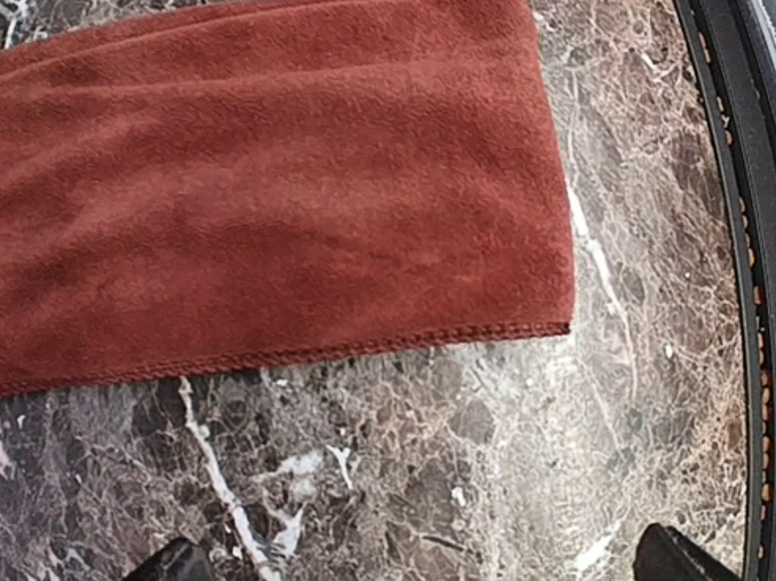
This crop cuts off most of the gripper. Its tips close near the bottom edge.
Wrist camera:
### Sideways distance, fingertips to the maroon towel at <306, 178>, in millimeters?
That's 40 mm to the left.

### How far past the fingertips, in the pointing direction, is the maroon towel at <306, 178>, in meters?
0.120 m ahead.

